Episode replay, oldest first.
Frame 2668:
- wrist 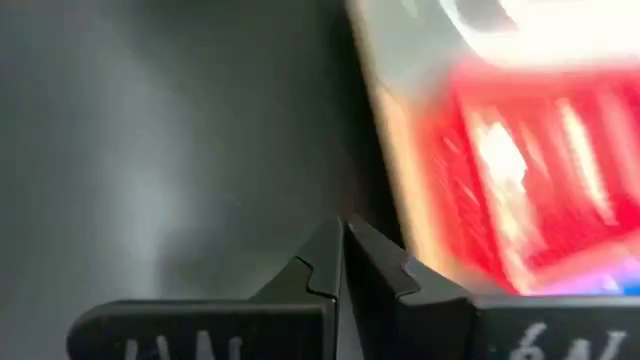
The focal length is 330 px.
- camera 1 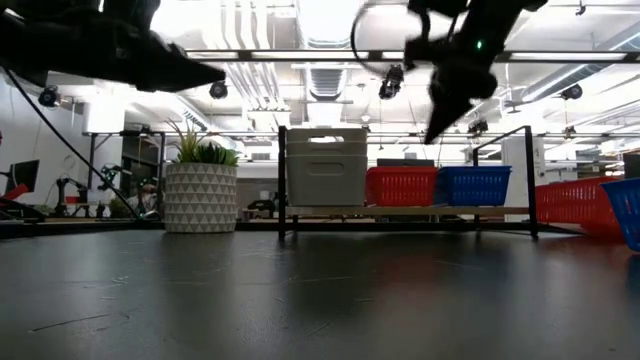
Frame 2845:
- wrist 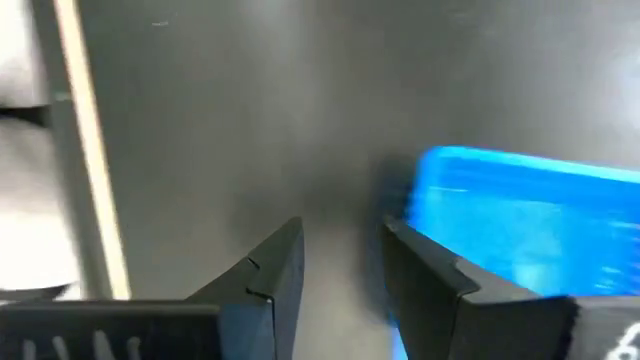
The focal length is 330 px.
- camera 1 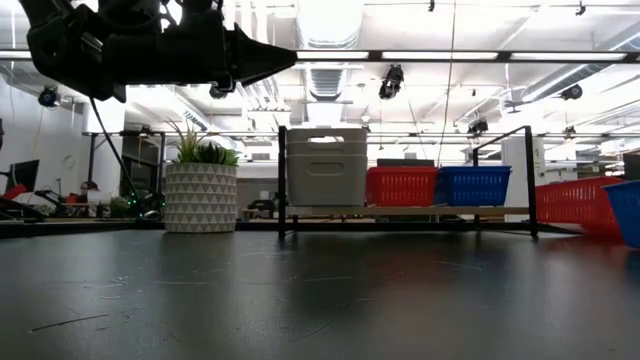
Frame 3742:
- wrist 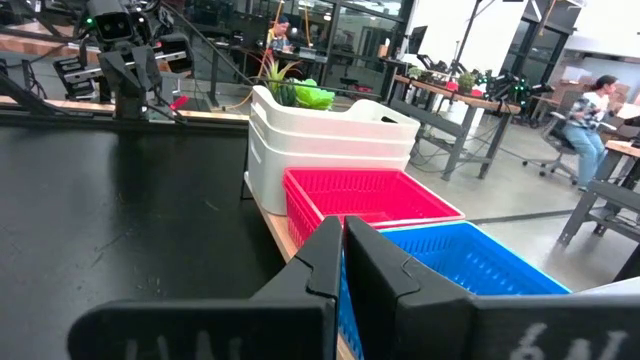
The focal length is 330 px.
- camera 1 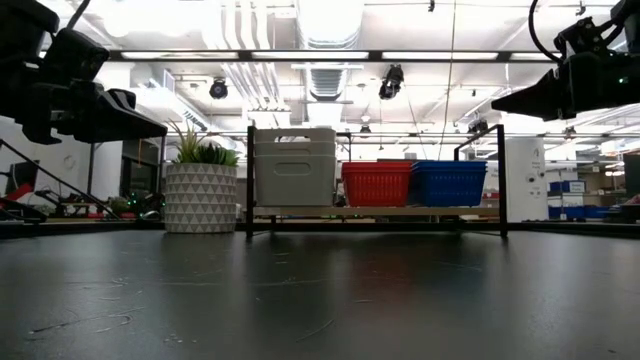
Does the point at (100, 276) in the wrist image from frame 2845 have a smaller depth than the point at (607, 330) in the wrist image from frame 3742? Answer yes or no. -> no
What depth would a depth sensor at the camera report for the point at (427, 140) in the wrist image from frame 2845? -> 0.185 m
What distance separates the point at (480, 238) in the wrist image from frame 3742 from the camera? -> 0.306 m
